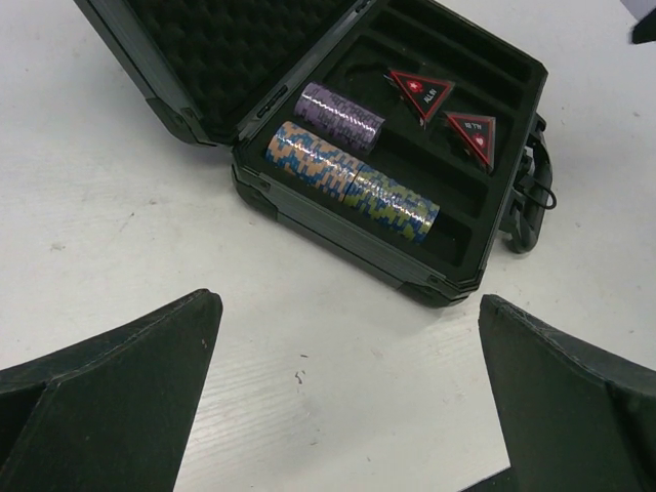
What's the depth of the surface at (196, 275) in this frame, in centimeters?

33.5 centimeters

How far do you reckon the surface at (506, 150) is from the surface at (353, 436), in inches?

11.3 inches

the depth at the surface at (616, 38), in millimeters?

679 millimeters

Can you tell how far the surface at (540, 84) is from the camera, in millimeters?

467 millimeters

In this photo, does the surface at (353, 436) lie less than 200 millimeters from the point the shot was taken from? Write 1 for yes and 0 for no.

0

